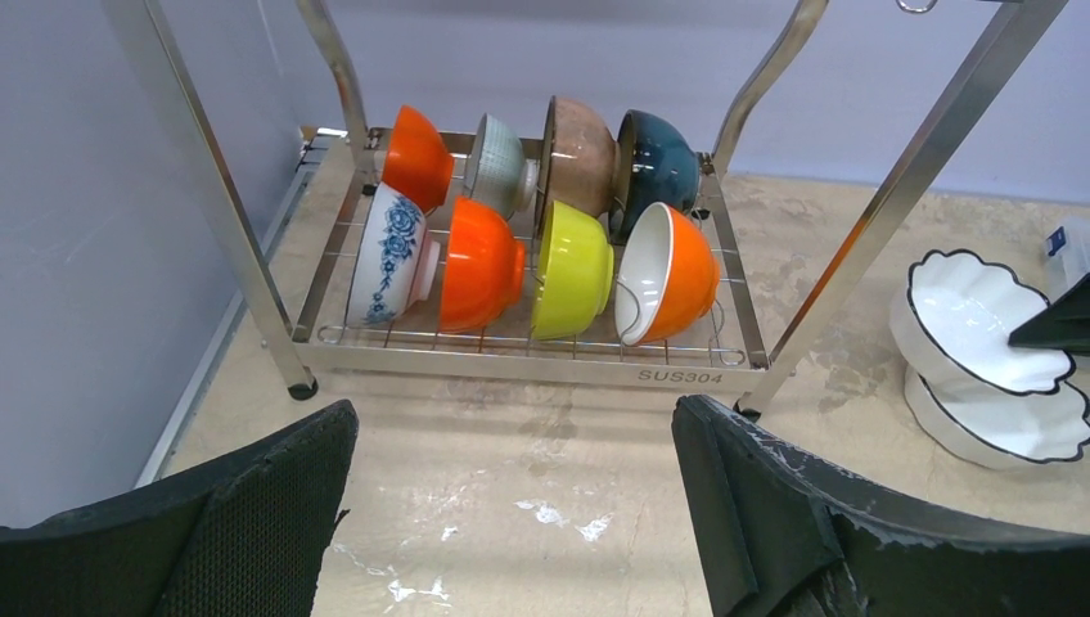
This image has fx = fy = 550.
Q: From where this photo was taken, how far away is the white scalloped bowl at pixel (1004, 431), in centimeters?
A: Depth: 47.9 centimeters.
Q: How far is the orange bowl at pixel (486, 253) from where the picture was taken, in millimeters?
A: Depth: 406 millimeters.
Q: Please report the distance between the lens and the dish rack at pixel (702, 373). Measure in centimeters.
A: About 42.0 centimeters from the camera.
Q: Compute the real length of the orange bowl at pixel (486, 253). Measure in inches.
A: Best guess, 3.6 inches.
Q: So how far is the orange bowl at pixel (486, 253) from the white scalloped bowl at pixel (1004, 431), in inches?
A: Approximately 18.7 inches.
